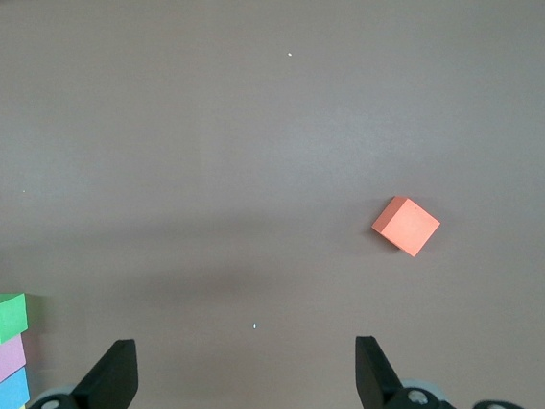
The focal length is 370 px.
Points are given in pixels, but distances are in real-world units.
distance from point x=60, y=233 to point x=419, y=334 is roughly 603 millimetres
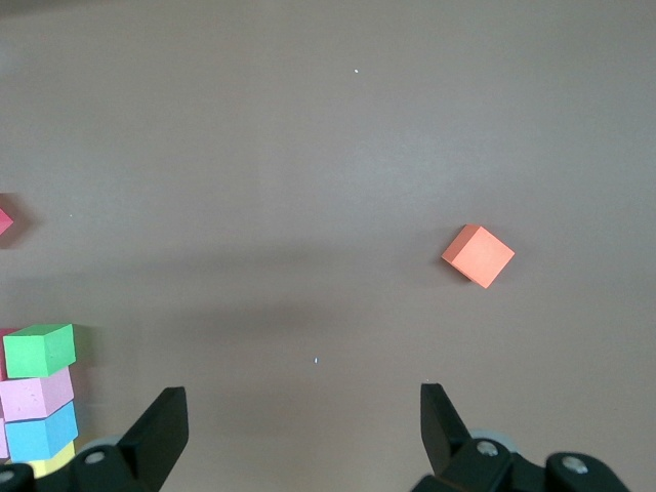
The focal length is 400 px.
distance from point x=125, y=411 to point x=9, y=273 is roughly 281 millimetres
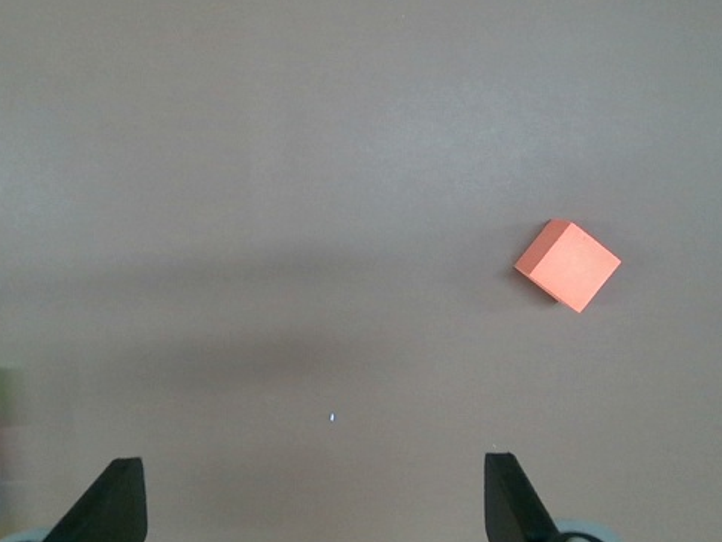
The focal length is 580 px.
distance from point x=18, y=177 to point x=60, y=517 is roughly 372 millimetres
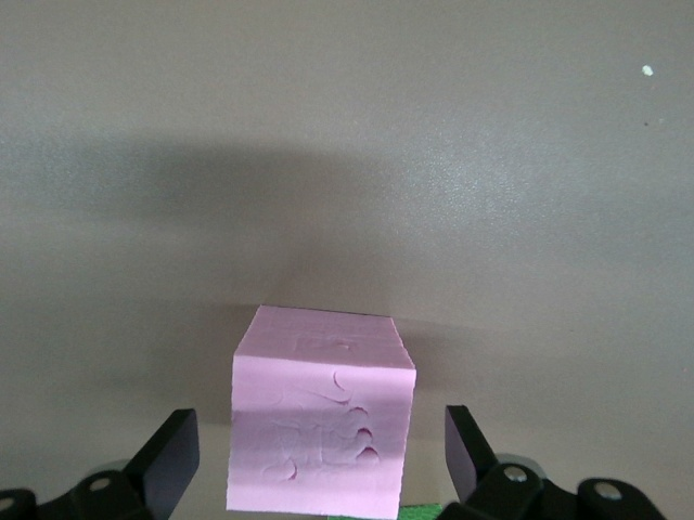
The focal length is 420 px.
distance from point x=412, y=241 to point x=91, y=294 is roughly 151 millimetres
